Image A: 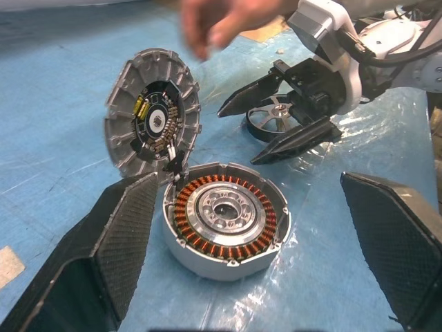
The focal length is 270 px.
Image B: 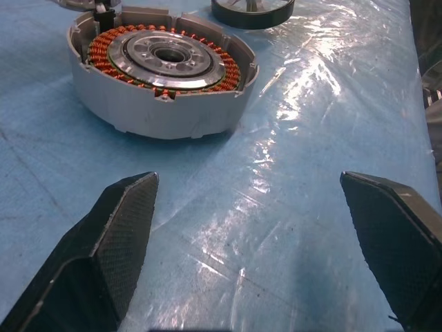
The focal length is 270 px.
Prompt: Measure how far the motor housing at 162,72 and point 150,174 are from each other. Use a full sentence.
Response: The vector from the motor housing at 162,72 to point 150,174 has a length of 5.8 cm.

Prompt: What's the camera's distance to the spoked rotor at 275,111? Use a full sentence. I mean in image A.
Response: The distance between the camera and the spoked rotor at 275,111 comes out to 32.2 cm.

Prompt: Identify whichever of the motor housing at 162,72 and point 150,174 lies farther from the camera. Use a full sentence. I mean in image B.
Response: In terms of distance to the camera, between the motor housing at 162,72 and point 150,174 the larger belongs to the motor housing at 162,72.

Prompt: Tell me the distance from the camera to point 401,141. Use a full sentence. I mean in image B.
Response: Point 401,141 has a depth from the camera of 18.9 cm.

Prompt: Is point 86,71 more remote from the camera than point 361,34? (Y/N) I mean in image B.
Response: N

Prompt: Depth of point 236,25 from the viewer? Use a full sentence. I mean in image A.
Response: The distance between the lens and point 236,25 is 23.6 cm.

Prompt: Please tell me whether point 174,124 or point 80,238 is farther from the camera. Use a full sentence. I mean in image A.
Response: Depth comparison of point 174,124 and point 80,238: the farther is point 174,124.

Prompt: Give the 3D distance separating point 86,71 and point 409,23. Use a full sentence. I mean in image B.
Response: Going straight from point 86,71 to point 409,23 covers 53.4 cm.

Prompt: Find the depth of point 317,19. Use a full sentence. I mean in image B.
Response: Relative to the camera, point 317,19 sits at a depth of 33.5 cm.

